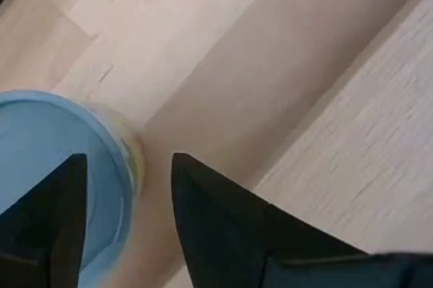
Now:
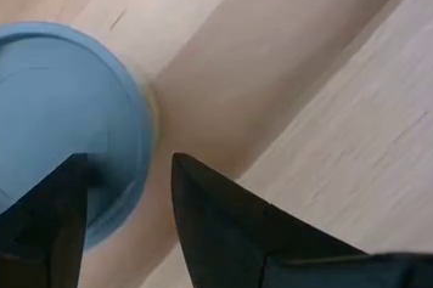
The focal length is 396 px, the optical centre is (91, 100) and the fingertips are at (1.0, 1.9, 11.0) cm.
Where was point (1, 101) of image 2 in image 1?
out of view
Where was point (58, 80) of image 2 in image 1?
[50, 142]
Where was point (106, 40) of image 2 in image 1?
[95, 93]
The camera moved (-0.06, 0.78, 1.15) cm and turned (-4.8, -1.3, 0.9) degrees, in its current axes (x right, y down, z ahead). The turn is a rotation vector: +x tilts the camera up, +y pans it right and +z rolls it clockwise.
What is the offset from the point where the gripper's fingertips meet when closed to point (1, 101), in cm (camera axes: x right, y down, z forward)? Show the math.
Match in image 1: out of view, so can't triangulate
Depth by eye ≈ 11.7 cm
Right of the camera = (x - centre x) × depth / focal length = (1 - 91) × 11.7 / 396 = -2.7 cm
Down from the camera = (y - centre y) × depth / focal length = (101 - 100) × 11.7 / 396 = 0.0 cm
From the fingertips = (right, down, depth) - fingertips = (-2.7, 0.0, 11.7) - (1.0, 1.9, 11.0) = (-3.7, -1.9, 0.7) cm
Is that point where the fingertips would close? maybe
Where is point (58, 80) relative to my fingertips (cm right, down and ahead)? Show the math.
Match in image 1: (50, 142)
Lens distortion: small
Without the rotation = (50, 142) rotated by (4.8, 1.3, -0.9) degrees = (60, 109)
Parallax in y = 109 - 80 = 29 px
Pixels from centre = 109 - 100 = 9 px
Depth = (focal length × move down - pixels from centre × move ahead) / parallax = (396 × 0.78 - 9 × 1.15) / 29 = (308.88 - 10.35) / 29 = 298.53 / 29 = 10.3 cm
Right of the camera = (x - centre x) × depth / focal length = (58 - 91) × 10.3 / 396 = -0.9 cm
Down from the camera = (y - centre y) × depth / focal length = (80 - 100) × 10.3 / 396 = -0.5 cm
From the fingertips = (right, down, depth) - fingertips = (-0.9, -0.5, 10.3) - (1.0, 1.9, 11.0) = (-1.9, -2.4, -0.7) cm
Is that point where the fingertips would close? no
